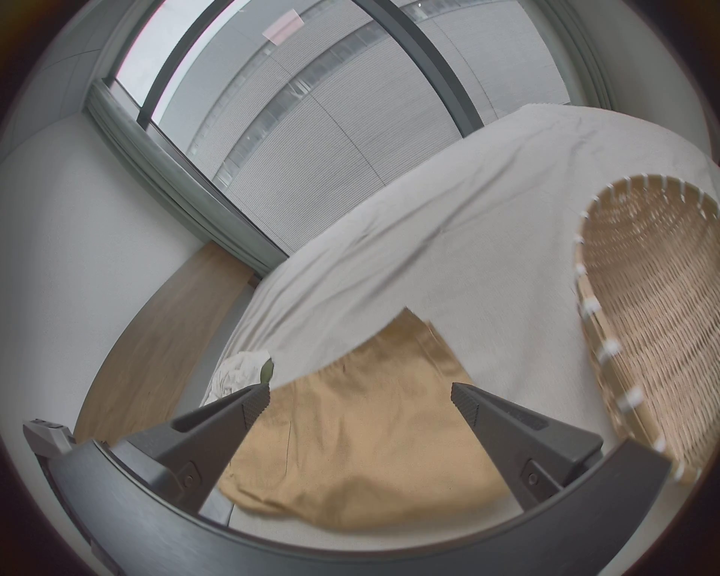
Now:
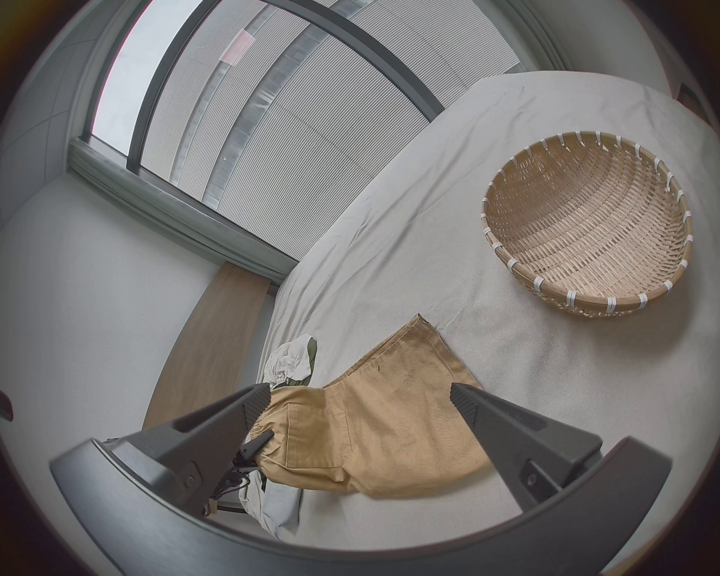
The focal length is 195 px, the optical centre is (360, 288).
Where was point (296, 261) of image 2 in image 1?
[286, 256]
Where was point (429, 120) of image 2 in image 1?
[463, 135]
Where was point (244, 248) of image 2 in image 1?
[233, 230]
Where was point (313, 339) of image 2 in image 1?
[271, 360]
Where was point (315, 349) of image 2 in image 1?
[270, 374]
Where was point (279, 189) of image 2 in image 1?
[284, 175]
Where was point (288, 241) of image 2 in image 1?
[281, 233]
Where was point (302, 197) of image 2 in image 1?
[307, 188]
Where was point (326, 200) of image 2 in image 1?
[332, 197]
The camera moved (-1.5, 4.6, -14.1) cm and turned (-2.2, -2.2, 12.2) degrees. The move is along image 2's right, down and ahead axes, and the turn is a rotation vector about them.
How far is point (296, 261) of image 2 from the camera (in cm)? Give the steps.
Same point in image 1: (286, 256)
Lens distortion: small
With the camera's turn undone = (286, 256) rotated by (2.2, 2.2, -12.2) degrees = (288, 264)
Disparity in x = 288 - 296 = -8 px, too small to triangulate
Estimated depth ≈ 141.1 cm
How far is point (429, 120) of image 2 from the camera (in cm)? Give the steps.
Same point in image 1: (463, 135)
Lens distortion: too large to triangulate
Estimated depth ≈ 87.2 cm
